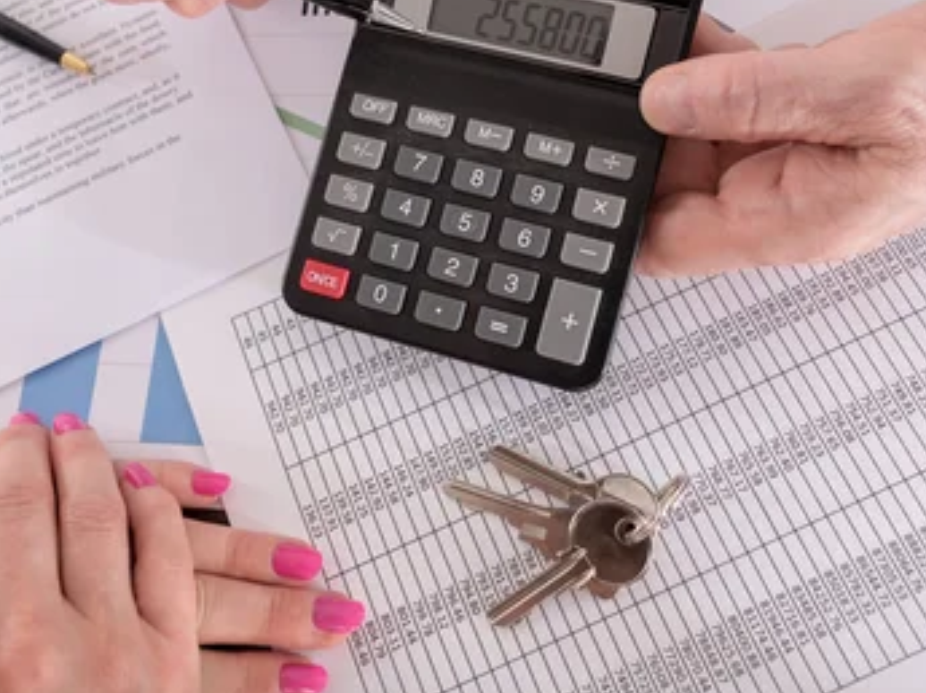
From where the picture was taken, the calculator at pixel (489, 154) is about 0.45 m away.
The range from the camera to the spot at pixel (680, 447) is 0.43 m.
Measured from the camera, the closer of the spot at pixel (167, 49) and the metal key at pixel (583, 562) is the metal key at pixel (583, 562).
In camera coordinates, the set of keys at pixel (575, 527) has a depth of 0.41 m.
